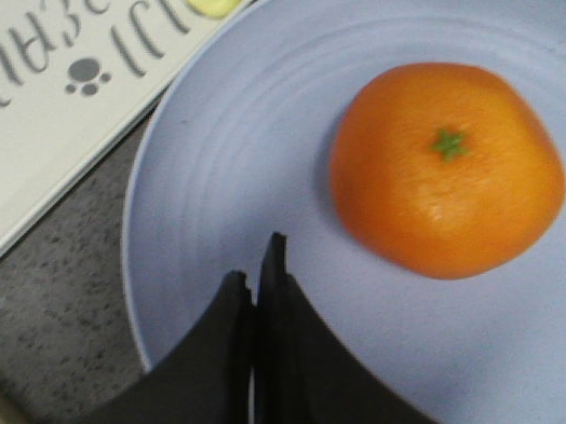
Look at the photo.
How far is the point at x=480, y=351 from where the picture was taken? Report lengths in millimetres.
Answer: 201 mm
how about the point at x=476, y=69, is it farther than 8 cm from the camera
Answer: yes
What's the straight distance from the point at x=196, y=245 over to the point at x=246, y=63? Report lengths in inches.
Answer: 3.0 in
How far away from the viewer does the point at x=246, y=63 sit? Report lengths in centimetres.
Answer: 21.2 cm
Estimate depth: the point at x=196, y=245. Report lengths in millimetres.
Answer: 209 mm
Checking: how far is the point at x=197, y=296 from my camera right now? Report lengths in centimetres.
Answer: 20.4 cm
